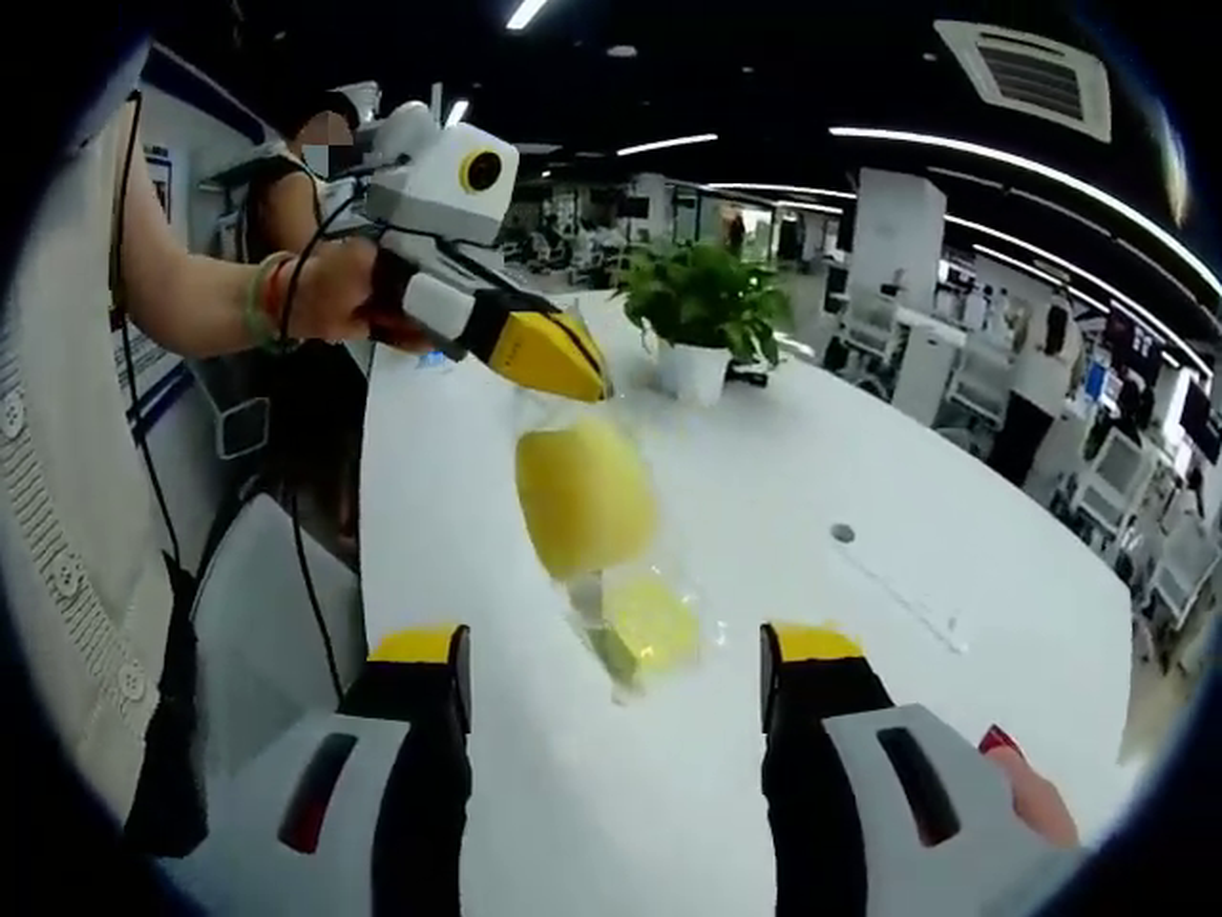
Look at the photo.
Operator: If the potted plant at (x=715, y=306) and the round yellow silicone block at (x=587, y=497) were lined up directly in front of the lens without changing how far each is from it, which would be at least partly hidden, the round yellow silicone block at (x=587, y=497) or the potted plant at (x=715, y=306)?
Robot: the potted plant
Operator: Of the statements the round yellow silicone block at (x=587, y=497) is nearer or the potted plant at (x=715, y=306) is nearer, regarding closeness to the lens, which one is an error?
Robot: the potted plant is nearer
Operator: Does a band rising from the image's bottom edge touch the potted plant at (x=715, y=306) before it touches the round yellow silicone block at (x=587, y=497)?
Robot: no
